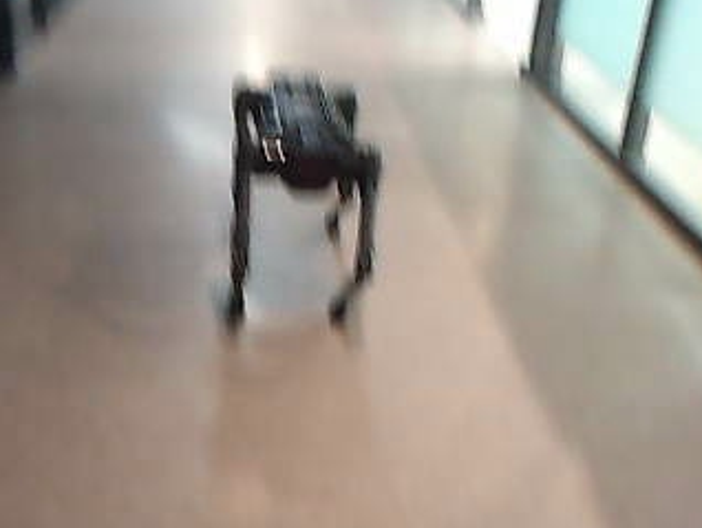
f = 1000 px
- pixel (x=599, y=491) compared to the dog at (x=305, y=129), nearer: pixel (x=599, y=491)
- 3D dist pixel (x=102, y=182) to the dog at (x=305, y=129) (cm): 106.5
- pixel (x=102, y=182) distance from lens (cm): 319.4
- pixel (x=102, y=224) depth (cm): 289.5
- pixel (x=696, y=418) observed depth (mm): 2174
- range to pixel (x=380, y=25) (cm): 569.6
